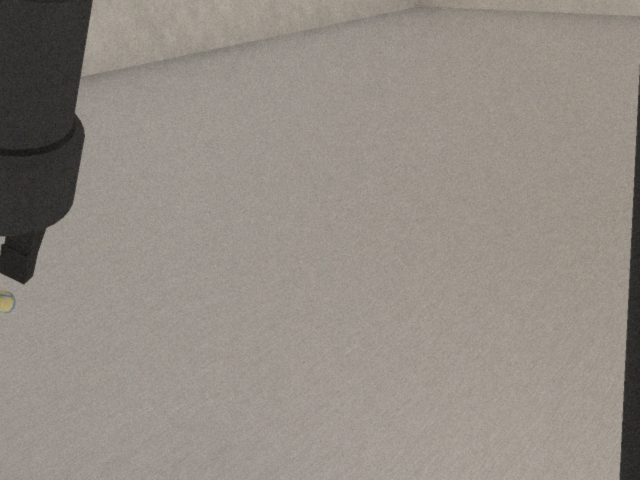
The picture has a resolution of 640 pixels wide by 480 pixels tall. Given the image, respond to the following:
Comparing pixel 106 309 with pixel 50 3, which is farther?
pixel 106 309

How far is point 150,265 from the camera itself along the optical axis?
97.5 centimetres

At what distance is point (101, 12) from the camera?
2.228 m

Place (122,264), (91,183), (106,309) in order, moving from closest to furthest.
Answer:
(106,309), (122,264), (91,183)

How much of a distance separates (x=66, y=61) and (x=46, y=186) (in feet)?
0.208

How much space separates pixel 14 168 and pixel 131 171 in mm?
1040

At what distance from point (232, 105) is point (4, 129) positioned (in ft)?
4.965

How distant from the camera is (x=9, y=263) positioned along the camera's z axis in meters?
0.444

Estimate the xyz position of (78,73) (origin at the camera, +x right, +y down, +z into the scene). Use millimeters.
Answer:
(-110, -76, 337)

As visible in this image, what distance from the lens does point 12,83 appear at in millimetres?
312

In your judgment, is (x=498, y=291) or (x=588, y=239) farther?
(x=588, y=239)

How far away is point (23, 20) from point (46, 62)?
0.022m

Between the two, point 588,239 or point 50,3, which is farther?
point 588,239

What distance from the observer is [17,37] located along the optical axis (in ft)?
0.980

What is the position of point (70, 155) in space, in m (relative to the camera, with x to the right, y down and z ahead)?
(-0.120, -0.041, 0.355)

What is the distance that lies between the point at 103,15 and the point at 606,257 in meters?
1.785

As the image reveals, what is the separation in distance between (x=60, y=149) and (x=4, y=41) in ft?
0.210

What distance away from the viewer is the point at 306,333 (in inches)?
31.57

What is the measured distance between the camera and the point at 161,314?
851 mm

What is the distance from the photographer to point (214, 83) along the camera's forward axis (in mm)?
2065

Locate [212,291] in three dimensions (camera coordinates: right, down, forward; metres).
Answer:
(-0.131, 0.063, 0.900)

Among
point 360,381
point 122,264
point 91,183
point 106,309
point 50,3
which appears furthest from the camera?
point 91,183

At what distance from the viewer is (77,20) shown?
1.025ft
